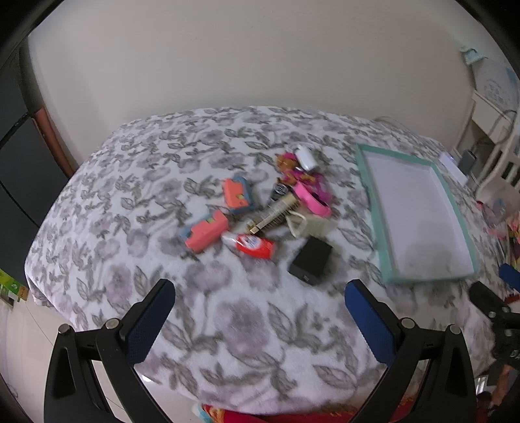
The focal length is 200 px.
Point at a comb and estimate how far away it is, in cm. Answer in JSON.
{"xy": [275, 217], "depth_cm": 27.2}
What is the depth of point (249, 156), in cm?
39.9
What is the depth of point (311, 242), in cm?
25.0
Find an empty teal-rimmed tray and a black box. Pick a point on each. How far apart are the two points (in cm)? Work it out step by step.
Empty teal-rimmed tray: pixel (419, 217), depth ≈ 28.9 cm
Black box: pixel (311, 261), depth ≈ 23.3 cm
Difference in the image plane ≈ 24.7 cm
Depth difference = 28.9 − 23.3 = 5.6 cm
Distance = √(difference in the image plane² + depth difference²) = √(24.7² + 5.6²) = 25.3 cm
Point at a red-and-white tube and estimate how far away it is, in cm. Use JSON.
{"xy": [253, 245], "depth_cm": 26.2}
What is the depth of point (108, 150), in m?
0.508
